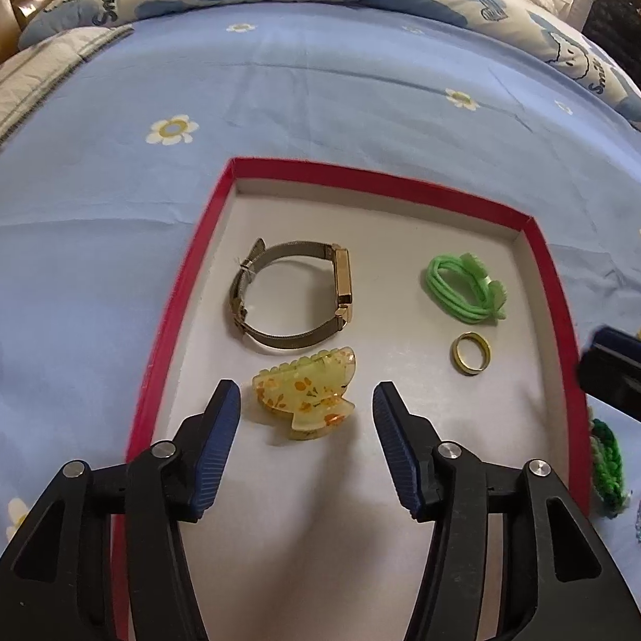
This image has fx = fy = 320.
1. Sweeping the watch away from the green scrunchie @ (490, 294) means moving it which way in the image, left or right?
left
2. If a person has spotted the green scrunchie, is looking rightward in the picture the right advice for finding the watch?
no
